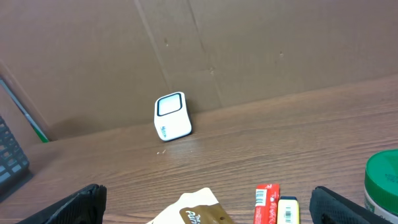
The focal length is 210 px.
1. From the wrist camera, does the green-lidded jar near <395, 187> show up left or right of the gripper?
Right.
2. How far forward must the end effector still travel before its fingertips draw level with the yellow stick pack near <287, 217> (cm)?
11.2 centimeters.
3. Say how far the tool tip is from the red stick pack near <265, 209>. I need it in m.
0.216 meters.
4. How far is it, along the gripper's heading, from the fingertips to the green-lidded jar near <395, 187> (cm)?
6.3 centimeters.
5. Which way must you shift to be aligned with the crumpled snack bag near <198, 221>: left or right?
Left.
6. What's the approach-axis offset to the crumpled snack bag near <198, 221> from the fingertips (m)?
0.129 meters.
